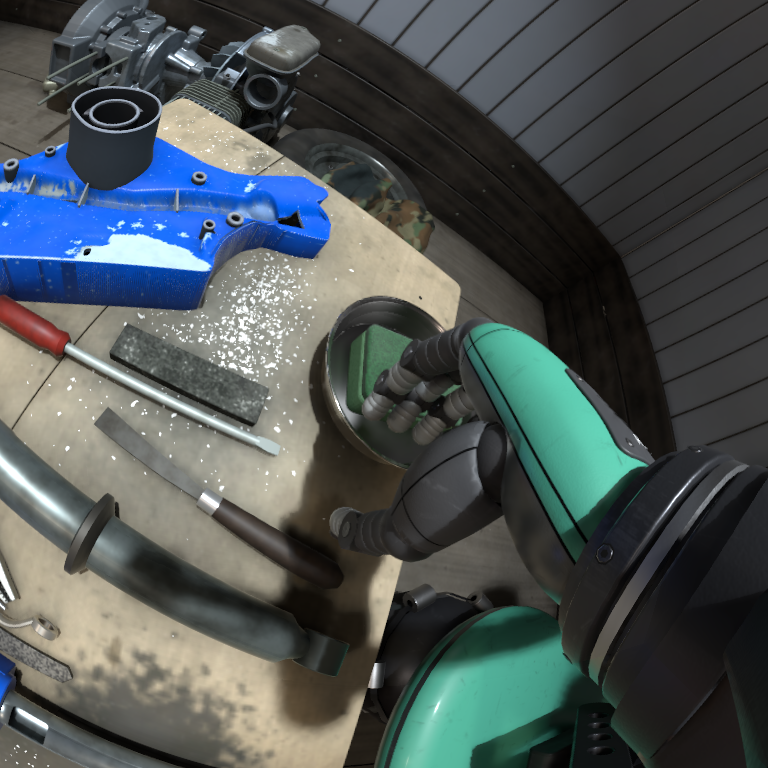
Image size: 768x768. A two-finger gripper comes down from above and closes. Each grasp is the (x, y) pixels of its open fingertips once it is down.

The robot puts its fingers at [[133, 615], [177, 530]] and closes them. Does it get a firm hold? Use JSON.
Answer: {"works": true}

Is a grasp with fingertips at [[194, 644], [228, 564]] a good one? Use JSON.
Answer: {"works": true}

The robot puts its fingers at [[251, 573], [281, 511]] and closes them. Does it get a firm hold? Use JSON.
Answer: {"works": true}

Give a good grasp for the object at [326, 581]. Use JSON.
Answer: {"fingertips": [[206, 535], [235, 487]]}

